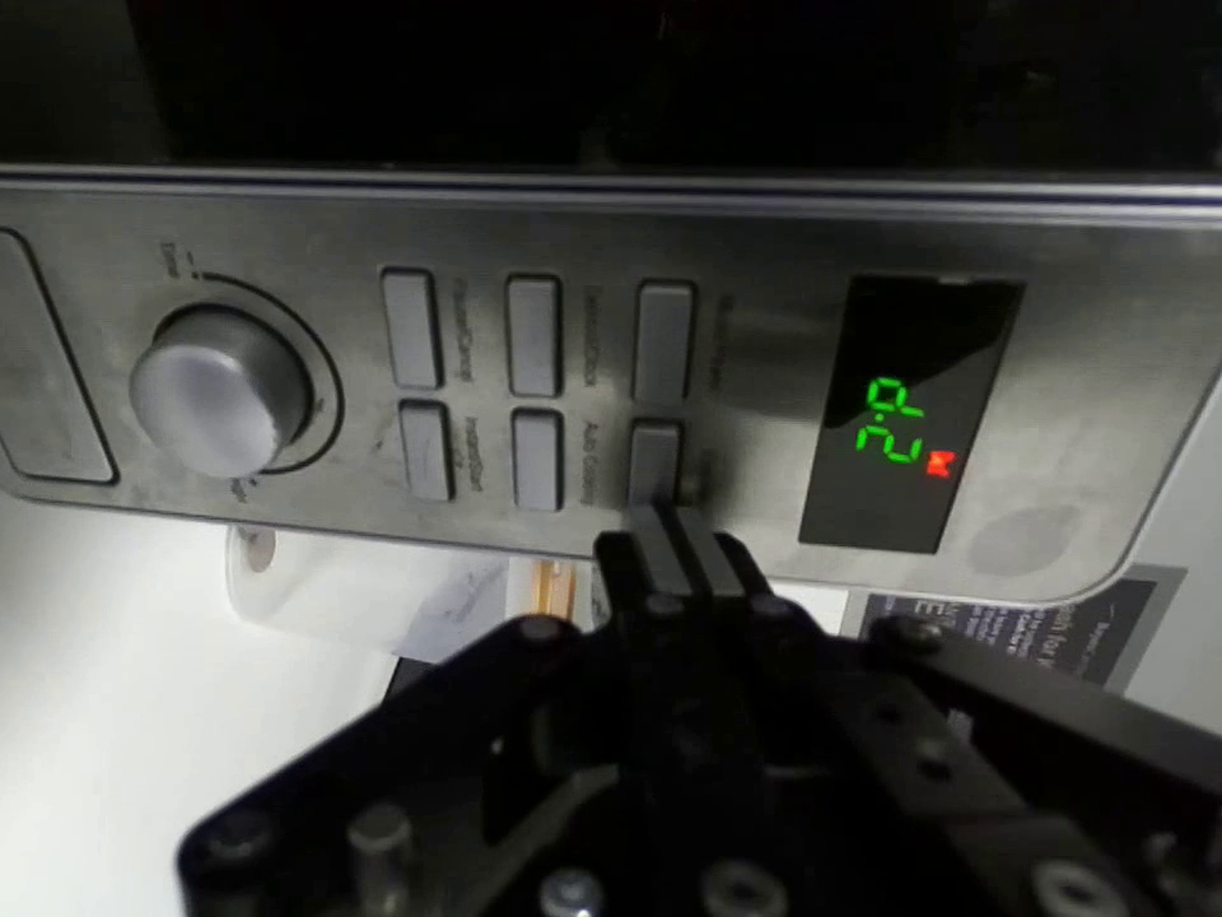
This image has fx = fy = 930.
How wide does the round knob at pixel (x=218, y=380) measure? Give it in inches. about 1.1 inches
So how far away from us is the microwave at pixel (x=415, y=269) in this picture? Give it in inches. about 5.9 inches
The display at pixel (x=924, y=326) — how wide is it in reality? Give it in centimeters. about 2.4 centimeters
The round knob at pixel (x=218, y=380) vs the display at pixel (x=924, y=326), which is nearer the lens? the display
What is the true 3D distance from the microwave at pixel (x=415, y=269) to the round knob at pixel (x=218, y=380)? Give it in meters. about 0.041 meters
